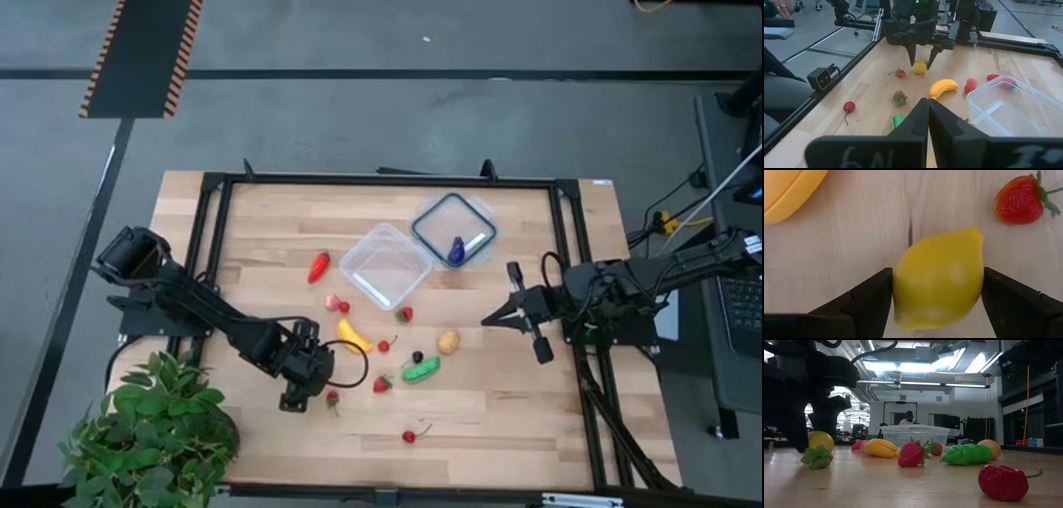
> How far into the scene is the yellow lemon @ (939,286), counting from the camera?
[A] 9 cm [B] 5 cm
A
